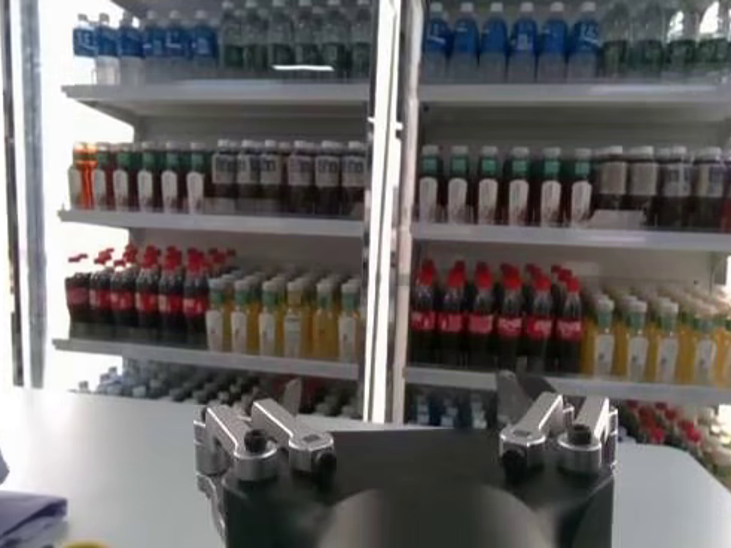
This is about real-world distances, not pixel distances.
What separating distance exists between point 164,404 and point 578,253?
3.909 ft

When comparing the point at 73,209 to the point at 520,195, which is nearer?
the point at 520,195

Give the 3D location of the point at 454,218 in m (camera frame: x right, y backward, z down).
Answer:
(0.223, -1.219, -0.138)

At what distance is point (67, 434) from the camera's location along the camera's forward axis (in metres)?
0.67

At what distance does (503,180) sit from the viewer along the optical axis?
1.21 meters

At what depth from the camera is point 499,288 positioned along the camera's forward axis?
1.23 meters

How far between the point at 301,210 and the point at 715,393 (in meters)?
1.08

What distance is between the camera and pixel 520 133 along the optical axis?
1431 mm

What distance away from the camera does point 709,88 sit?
1083 mm

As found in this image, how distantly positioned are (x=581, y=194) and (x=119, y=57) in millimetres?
1285

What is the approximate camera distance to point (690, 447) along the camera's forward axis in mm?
1104

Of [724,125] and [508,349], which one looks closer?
[508,349]

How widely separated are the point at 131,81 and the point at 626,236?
1.36 m

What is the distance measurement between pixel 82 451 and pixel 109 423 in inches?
3.30

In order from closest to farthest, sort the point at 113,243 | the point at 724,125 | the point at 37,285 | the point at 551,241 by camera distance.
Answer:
the point at 551,241 → the point at 724,125 → the point at 113,243 → the point at 37,285

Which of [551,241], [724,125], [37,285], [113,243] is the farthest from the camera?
[37,285]

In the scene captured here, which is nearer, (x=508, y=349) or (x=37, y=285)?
(x=508, y=349)

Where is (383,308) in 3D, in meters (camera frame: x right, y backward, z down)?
(0.042, -1.121, 0.079)

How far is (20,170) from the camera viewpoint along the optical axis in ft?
6.88

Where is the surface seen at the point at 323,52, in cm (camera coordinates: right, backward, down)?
(-10.6, -128.4, -57.0)

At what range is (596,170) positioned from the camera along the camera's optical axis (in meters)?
1.16

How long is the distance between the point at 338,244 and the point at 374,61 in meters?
0.63

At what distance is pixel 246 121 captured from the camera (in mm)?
1586
